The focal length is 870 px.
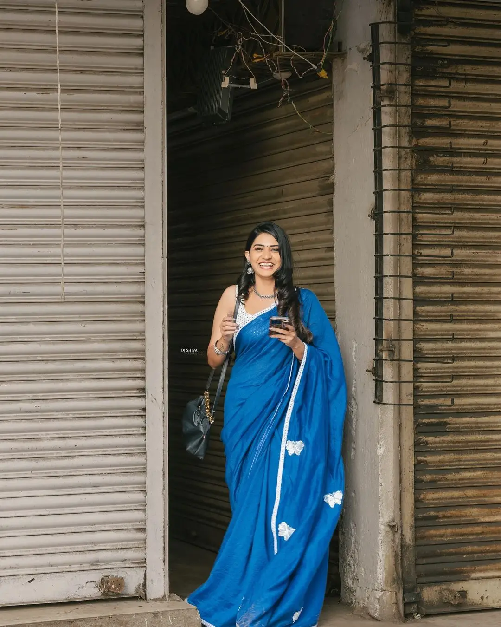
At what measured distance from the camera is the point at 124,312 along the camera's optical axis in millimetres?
4855

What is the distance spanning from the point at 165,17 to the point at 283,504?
306cm

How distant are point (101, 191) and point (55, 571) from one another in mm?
2098

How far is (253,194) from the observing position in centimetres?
635

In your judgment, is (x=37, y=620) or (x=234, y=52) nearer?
(x=37, y=620)

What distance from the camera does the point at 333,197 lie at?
548 centimetres

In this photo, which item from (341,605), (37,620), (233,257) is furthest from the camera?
(233,257)

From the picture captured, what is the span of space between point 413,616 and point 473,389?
1.37m

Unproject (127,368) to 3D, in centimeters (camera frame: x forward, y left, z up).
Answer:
(486, 69, -31)

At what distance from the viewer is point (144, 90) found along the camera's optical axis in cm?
485

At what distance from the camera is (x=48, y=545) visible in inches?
186

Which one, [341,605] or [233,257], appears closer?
[341,605]

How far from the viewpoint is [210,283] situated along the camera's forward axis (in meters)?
6.93

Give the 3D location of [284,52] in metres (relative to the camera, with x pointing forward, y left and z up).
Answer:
(5.33, -0.21, 1.60)

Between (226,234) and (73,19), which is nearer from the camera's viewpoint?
(73,19)

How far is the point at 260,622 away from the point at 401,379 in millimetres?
1557

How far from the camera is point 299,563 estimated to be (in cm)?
474

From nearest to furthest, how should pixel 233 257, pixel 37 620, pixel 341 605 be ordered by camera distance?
pixel 37 620, pixel 341 605, pixel 233 257

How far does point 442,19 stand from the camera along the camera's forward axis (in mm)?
5148

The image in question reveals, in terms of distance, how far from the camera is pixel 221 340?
4.96 m

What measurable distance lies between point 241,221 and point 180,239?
1.04 meters

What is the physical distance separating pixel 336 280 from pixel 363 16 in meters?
1.59

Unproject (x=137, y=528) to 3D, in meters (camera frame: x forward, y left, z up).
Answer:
(4.86, 0.63, -1.20)
